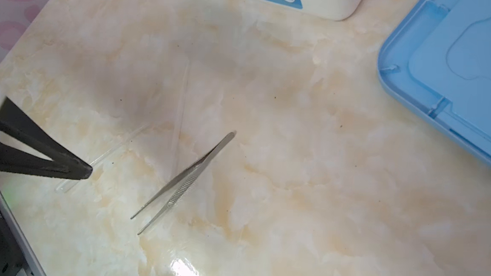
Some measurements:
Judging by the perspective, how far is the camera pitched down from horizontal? about 61°
